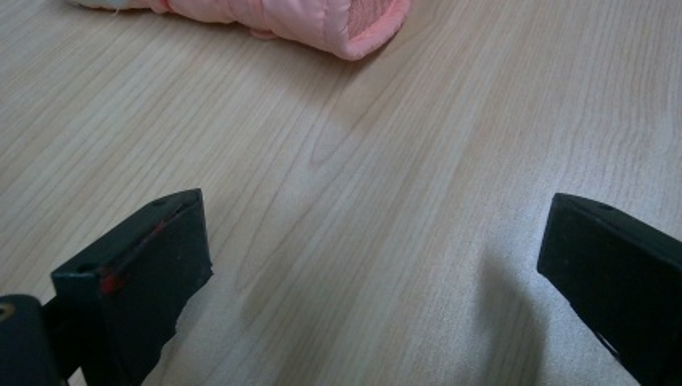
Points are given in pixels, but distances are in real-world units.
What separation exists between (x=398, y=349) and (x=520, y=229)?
0.053 metres

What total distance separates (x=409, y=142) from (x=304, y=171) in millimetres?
39

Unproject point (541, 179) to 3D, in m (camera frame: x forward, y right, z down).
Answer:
(0.115, 0.067, -0.004)

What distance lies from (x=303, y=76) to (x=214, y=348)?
10.7 cm

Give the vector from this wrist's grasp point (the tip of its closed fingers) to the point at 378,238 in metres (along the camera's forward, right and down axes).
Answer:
(-0.001, 0.002, 0.008)

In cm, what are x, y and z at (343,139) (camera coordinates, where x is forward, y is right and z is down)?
(13.0, 0.2, -2.0)

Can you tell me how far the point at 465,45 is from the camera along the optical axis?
14.6cm

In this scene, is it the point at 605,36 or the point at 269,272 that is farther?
the point at 605,36

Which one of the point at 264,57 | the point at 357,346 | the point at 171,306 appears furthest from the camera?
the point at 264,57

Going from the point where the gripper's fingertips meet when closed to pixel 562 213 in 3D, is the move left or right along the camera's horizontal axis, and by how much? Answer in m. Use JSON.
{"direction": "right", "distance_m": 0.040}

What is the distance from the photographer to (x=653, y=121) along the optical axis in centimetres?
12.1

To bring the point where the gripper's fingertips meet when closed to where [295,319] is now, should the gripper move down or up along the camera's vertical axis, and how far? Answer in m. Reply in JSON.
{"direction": "down", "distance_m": 0.031}

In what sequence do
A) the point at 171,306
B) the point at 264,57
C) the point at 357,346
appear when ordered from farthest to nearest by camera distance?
1. the point at 264,57
2. the point at 357,346
3. the point at 171,306

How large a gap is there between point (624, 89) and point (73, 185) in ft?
0.696

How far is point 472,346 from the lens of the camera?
95 mm

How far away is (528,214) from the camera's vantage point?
0.110 m

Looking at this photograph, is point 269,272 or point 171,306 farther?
point 269,272

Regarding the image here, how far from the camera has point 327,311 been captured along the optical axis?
10.3 centimetres

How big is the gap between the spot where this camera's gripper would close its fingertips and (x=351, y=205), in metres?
0.009

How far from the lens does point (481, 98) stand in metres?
0.133

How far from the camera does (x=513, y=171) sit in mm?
118

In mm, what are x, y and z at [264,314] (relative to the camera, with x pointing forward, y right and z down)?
(104, -22, 37)

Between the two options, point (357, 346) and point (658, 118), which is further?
point (658, 118)

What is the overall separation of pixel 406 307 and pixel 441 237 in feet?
0.082

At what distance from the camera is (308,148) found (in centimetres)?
13.0

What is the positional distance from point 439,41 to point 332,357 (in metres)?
0.131

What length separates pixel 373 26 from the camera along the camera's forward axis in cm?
13.8
